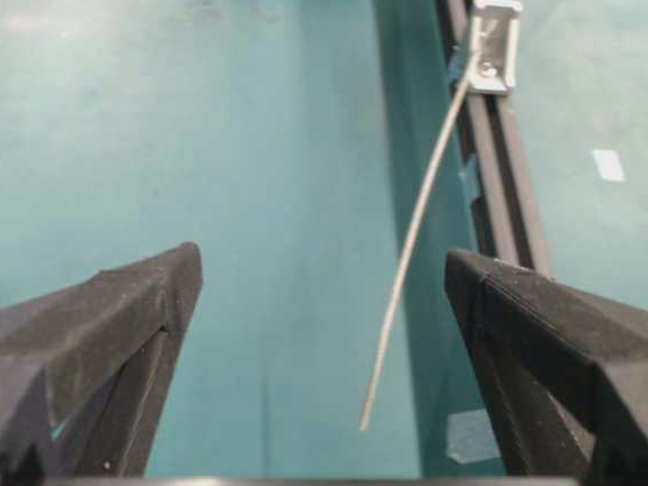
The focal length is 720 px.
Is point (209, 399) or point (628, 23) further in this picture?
point (628, 23)

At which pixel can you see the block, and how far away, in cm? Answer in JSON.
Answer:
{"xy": [495, 60], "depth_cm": 31.3}

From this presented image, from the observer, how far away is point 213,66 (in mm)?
347

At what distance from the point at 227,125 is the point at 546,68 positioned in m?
0.17

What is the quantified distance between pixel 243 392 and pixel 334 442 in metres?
0.04

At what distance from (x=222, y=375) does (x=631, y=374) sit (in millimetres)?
191

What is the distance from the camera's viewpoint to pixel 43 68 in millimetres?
333

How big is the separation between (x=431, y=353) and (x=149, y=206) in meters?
0.13

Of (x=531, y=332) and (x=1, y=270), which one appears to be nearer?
(x=531, y=332)

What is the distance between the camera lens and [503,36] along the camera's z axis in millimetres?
310

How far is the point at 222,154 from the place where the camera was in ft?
1.05

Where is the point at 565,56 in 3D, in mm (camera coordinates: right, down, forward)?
(128, -99, 384)

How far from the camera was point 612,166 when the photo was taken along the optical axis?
1.130 feet

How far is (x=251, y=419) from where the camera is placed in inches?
10.10

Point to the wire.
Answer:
[412, 234]

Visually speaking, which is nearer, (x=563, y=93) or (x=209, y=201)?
(x=209, y=201)

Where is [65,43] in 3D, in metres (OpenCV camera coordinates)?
(-0.124, -0.096, 0.343)

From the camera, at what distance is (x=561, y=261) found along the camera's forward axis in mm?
311

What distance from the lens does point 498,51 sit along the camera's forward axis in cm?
31.2
